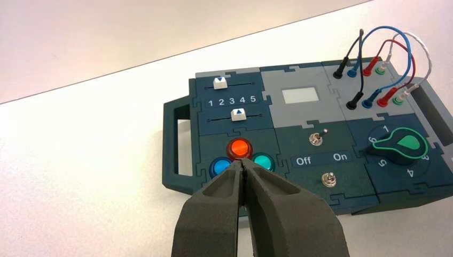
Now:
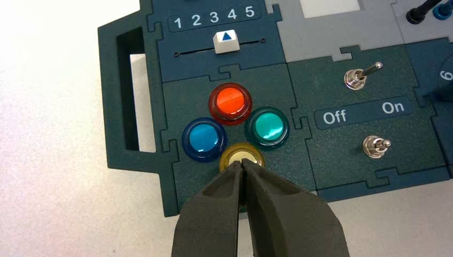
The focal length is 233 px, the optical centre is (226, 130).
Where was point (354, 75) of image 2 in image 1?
[314, 136]
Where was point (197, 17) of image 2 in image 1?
[222, 100]
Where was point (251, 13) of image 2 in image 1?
[254, 100]
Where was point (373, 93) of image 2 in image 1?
[327, 148]
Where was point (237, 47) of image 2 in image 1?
[245, 118]
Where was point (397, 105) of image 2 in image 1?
[342, 155]
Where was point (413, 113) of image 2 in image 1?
[353, 161]
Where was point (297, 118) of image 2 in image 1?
[280, 160]
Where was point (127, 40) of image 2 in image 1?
[178, 111]
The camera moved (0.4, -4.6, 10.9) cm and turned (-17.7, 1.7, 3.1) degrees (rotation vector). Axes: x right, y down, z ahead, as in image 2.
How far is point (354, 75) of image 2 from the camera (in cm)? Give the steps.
In image 1: (314, 136)
Lens distortion: small
Corrected for the turn = (314, 136) rotated by (17.7, -1.7, -3.1) degrees = (308, 58)
Parallax in x = 308 - 354 = -46 px
Pixels from centre = 308 - 226 = 82 px
Depth = (focal length * move right - pixels from centre * move ahead) / parallax = (233 * 0.4 - 82 * 10.9) / (-46) = (93.2 - 893.8) / (-46) = -800.6 / (-46) = 17.4 cm
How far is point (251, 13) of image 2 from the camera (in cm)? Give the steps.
In image 1: (254, 100)
Lens distortion: small
Corrected for the turn = (254, 100) rotated by (17.7, -1.7, -3.1) degrees = (245, 20)
Parallax in y = 20 - 13 = 7 px, too small to triangulate
Depth: about 19.1 cm
